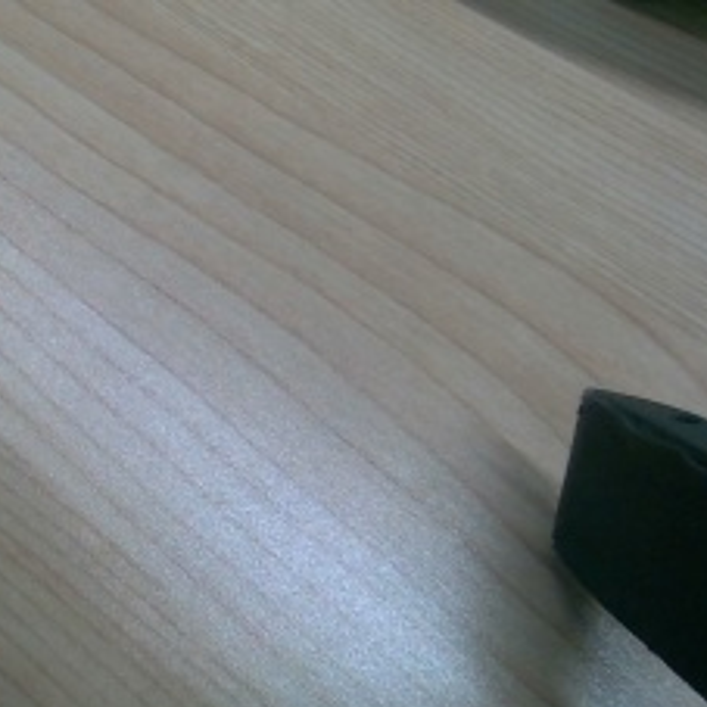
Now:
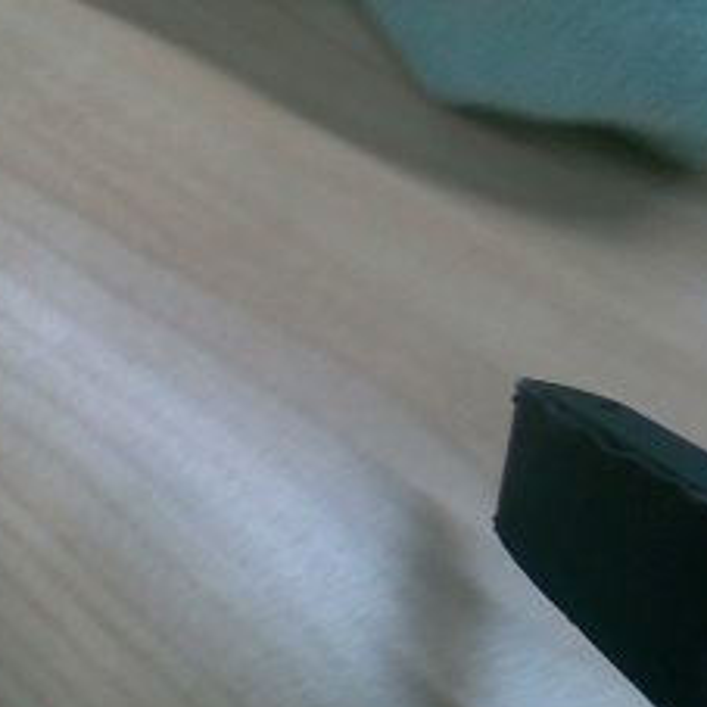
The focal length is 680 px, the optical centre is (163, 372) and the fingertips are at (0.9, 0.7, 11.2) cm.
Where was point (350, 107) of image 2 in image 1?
out of view
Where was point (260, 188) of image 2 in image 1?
[415, 63]
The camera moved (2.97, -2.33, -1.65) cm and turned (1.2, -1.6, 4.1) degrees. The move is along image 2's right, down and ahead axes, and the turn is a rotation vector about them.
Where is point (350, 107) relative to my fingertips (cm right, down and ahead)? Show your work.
Match in image 1: out of view, so can't triangulate
Depth: about 16.6 cm
Right of the camera = (x - centre x) * depth / focal length = (350 - 163) * 16.6 / 680 = 4.6 cm
Down from the camera = (y - centre y) * depth / focal length = (107 - 372) * 16.6 / 680 = -6.5 cm
From the fingertips = (right, down, depth) - fingertips = (4.6, -6.5, 16.6) - (0.9, 0.7, 11.2) = (3.7, -7.2, 5.4) cm
If I closed now, would that point be between the fingertips? no
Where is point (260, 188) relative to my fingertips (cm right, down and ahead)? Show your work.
Match in image 1: (415, 63)
Lens distortion: small
With the camera's turn undone = (415, 63) rotated by (-1.2, 1.6, -4.1) degrees = (412, 59)
Disparity in x = 412 - 260 = 152 px
Pixels from centre = 412 - 163 = 249 px
Depth = (focal length * move right - pixels from centre * move ahead) / disparity = (680 * 2.97 - 249 * (-1.65)) / 152 = (2019.6 - (-410.85)) / 152 = 2430.45 / 152 = 16.0 cm
Right of the camera = (x - centre x) * depth / focal length = (260 - 163) * 16.0 / 680 = 2.3 cm
Down from the camera = (y - centre y) * depth / focal length = (188 - 372) * 16.0 / 680 = -4.3 cm
From the fingertips = (right, down, depth) - fingertips = (2.3, -4.3, 16.0) - (0.9, 0.7, 11.2) = (1.4, -5.0, 4.8) cm
If I closed now, would that point be between the fingertips? no
